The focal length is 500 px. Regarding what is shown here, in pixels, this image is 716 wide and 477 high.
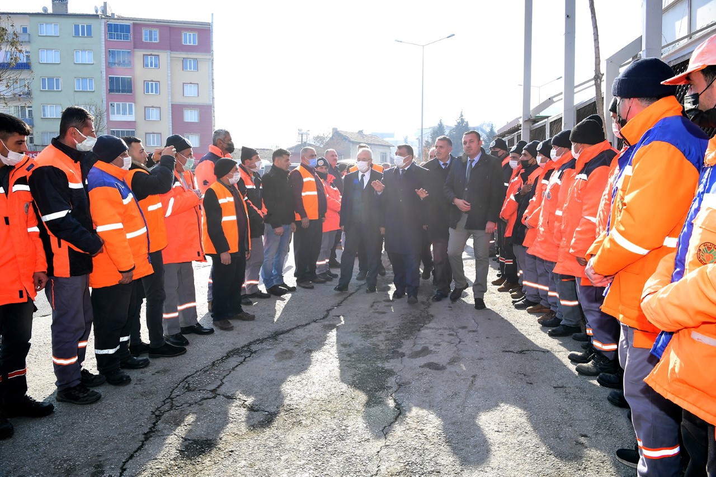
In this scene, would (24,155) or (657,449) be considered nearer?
(657,449)

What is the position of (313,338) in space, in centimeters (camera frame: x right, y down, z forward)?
(-48, 108, 544)

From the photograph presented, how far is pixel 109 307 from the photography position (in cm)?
418

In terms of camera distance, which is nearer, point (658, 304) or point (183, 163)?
point (658, 304)

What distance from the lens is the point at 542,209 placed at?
5.43m

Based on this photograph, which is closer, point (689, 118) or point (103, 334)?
point (689, 118)

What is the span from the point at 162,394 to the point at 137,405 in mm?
229

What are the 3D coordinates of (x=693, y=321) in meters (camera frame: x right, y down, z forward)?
(1.12, 0.28, 1.67)

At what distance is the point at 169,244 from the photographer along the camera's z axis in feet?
17.1

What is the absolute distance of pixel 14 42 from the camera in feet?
36.7

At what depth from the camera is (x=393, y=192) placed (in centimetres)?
735

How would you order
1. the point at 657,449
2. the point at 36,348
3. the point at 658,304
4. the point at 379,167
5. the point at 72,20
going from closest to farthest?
the point at 658,304
the point at 657,449
the point at 36,348
the point at 379,167
the point at 72,20

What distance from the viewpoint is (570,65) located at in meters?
9.23

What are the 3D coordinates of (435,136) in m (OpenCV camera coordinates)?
(11.32, -14.95, 73.19)

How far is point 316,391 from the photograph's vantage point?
3992 mm

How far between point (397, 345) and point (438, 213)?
9.18ft

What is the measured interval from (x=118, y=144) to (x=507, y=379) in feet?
12.5

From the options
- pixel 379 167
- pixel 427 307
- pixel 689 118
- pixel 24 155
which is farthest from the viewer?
pixel 379 167

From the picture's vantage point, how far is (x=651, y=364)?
2.42 m

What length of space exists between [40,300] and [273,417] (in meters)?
5.41

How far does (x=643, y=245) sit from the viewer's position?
2.34 meters

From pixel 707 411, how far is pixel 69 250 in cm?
400

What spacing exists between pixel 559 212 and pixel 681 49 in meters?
7.05
